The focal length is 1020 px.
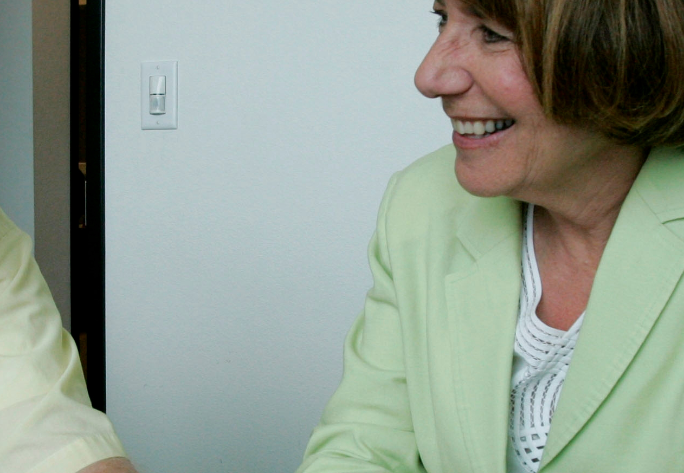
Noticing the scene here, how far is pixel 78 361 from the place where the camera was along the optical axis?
1269mm

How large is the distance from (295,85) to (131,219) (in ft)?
1.65

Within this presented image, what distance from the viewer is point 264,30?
2.30 meters

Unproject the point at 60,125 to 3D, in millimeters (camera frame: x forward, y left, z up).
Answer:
(4178, 1167, 466)

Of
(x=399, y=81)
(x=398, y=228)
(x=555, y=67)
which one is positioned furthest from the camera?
(x=399, y=81)

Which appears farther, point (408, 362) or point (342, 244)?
point (342, 244)

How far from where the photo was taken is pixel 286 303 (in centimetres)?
232

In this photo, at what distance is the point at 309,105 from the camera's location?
7.49 ft

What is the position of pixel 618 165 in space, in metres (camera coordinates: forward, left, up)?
(1.28, -0.32, 0.08)

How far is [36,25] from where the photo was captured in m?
4.01

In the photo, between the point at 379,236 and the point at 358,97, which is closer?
the point at 379,236

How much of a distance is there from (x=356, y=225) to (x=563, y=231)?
3.17 feet

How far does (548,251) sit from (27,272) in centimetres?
69

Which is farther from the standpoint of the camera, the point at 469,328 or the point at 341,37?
the point at 341,37

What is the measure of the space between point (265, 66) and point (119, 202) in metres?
0.48

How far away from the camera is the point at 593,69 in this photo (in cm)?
114

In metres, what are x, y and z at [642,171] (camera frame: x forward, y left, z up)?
(1.26, -0.34, 0.07)

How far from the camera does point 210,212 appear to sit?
7.73ft

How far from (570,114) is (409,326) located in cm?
33

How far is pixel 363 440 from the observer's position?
127 cm

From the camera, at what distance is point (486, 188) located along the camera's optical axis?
4.04 ft

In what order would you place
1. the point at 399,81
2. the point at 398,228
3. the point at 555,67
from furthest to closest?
the point at 399,81 → the point at 398,228 → the point at 555,67

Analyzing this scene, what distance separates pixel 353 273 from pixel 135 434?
26.9 inches
